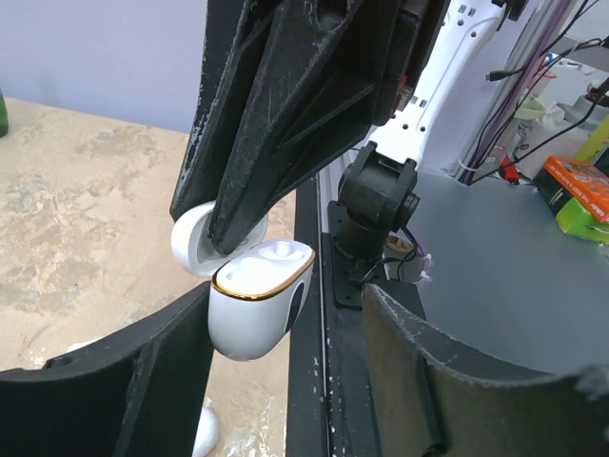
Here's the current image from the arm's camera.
hey which is further back, point x=501, y=118 or point x=384, y=37
Use a full sentence.
Between point x=501, y=118 and point x=384, y=37, the one lying at greater depth is point x=501, y=118.

hey which is further back, point x=588, y=331 or point x=239, y=211
Use a full sentence.
Between point x=588, y=331 and point x=239, y=211, the one lying at greater depth is point x=588, y=331.

hey which is further back, point x=300, y=231 or point x=184, y=380
Use a full sentence.
Between point x=300, y=231 and point x=184, y=380, the one lying at greater depth is point x=300, y=231.

